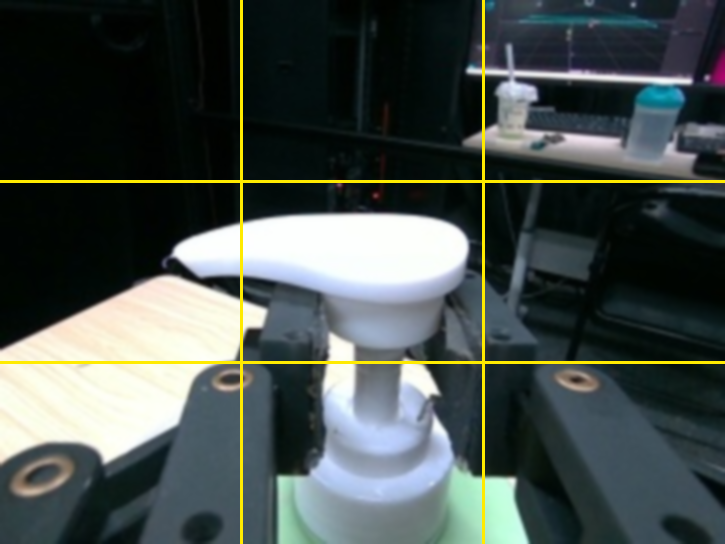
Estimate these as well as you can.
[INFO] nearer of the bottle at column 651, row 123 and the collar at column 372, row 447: the collar
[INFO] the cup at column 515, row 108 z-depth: 1252mm
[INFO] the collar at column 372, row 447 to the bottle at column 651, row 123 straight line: 1189mm
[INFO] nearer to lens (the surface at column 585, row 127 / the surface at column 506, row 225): the surface at column 585, row 127
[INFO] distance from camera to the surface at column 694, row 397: 1518mm
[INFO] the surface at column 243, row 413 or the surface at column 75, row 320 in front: the surface at column 243, row 413
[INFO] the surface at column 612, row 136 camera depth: 1322mm
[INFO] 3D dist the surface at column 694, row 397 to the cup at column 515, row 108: 1029mm
